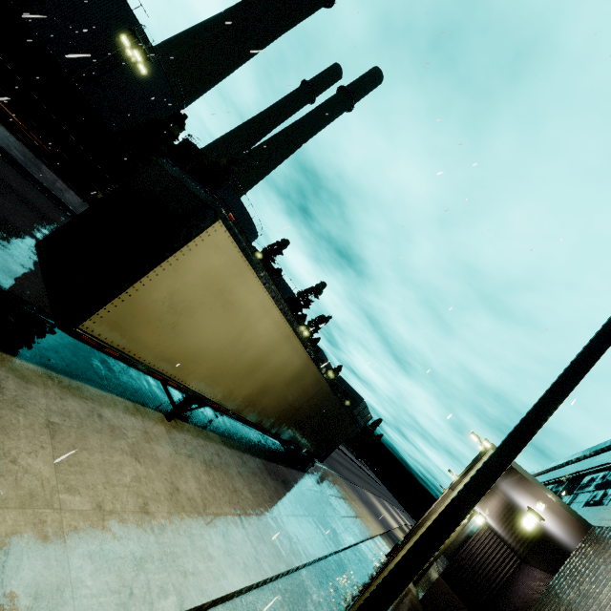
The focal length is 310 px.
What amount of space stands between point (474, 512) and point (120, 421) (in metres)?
17.7

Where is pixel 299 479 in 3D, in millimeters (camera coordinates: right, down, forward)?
(-268, 7530, 13203)

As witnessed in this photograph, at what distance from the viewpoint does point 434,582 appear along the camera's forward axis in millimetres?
15047

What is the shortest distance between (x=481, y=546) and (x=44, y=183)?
26921mm

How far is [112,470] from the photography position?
14.0ft

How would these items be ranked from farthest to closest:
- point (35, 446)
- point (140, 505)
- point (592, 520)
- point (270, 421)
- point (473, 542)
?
point (473, 542), point (270, 421), point (592, 520), point (140, 505), point (35, 446)

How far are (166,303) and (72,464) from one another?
238cm

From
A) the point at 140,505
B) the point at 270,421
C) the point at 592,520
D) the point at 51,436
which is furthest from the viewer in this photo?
the point at 270,421

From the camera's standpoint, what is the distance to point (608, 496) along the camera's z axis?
22.0 feet

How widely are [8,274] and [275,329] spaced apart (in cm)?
560

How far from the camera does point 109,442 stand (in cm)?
464

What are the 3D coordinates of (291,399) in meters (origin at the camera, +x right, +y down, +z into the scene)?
(-0.44, 2.99, 9.72)

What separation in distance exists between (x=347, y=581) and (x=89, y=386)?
9.86 m

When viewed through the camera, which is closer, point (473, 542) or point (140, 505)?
point (140, 505)

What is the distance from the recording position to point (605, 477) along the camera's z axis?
7574mm

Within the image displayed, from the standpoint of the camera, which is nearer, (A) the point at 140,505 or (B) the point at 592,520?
(A) the point at 140,505

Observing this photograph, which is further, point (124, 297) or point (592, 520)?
point (592, 520)

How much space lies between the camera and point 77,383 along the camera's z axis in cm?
507

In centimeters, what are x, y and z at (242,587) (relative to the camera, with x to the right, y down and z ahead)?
(-98, 442, 479)

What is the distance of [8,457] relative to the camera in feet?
10.4

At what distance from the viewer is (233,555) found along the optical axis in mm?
5199

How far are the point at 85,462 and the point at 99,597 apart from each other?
61.9 inches

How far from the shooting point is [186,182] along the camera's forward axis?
203 inches
